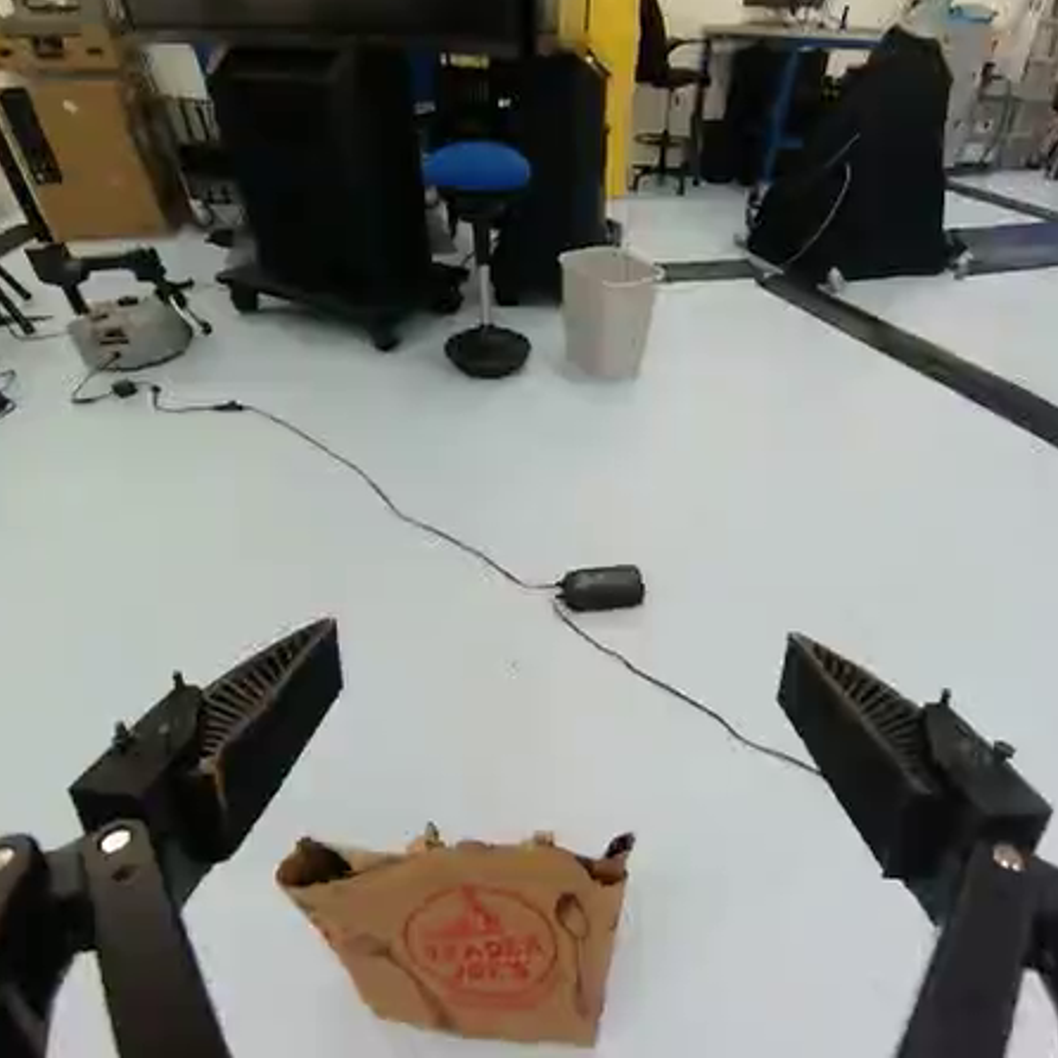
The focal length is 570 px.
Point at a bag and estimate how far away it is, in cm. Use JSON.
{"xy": [480, 945], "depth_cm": 65.3}
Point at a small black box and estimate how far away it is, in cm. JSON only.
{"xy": [601, 591], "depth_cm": 126.6}
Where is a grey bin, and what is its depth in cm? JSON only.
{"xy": [610, 311], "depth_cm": 190.2}
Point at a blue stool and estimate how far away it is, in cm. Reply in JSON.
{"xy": [480, 171], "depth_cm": 151.7}
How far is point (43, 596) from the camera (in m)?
1.259
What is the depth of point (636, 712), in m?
1.091
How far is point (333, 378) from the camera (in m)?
2.049
